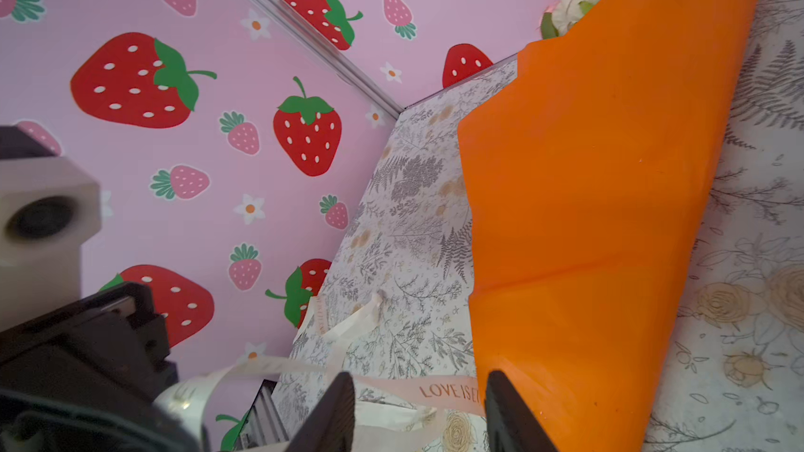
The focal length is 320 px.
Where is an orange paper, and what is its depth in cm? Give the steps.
Location: (591, 149)
Endpoints: (461, 158), (700, 220)
Span in pixels = sqrt((700 - 461)^2 + (220 - 158)^2) = 247 px
Physical span: about 23.8 cm
Distance from the camera = focal length * physical span / span in pixels = 320 * 23.8 / 247 = 30.8 cm
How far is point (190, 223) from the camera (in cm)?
65.9
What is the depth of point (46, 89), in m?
0.544
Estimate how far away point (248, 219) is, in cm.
72.1
